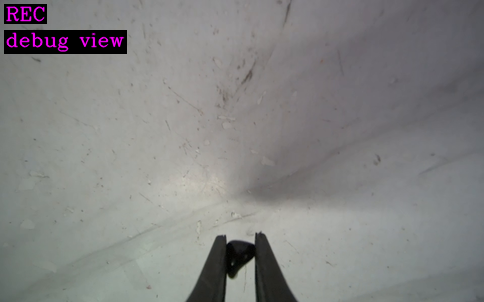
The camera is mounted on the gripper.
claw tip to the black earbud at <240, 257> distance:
7 mm
